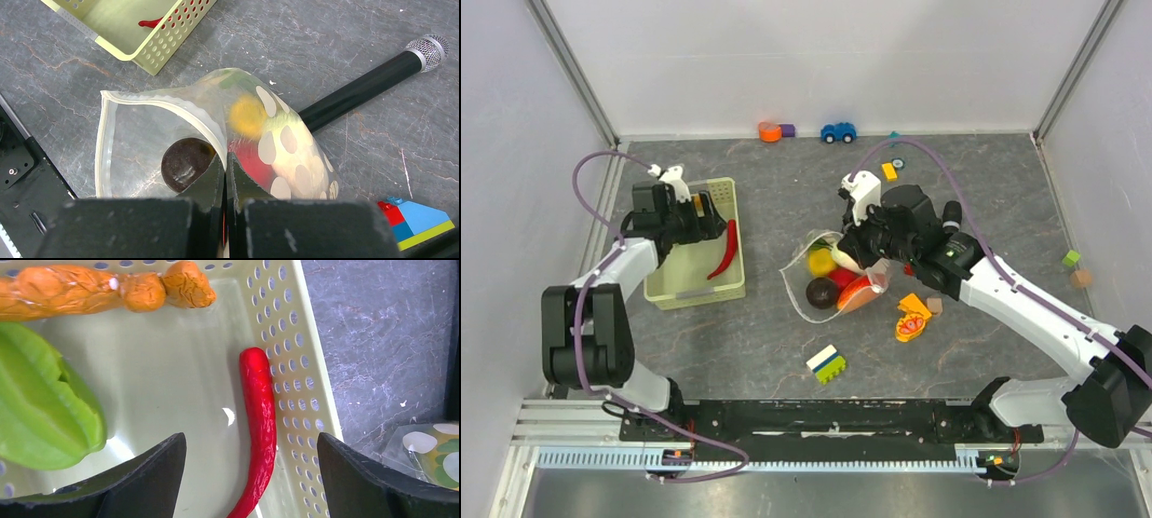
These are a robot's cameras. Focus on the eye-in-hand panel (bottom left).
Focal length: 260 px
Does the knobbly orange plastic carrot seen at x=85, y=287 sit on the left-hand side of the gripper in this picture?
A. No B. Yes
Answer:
B. Yes
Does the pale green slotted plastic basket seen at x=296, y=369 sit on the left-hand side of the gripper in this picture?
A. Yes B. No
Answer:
B. No
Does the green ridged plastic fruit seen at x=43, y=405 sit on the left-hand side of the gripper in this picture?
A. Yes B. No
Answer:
A. Yes
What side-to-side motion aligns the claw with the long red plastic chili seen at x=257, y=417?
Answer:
Right: 0.5 cm.
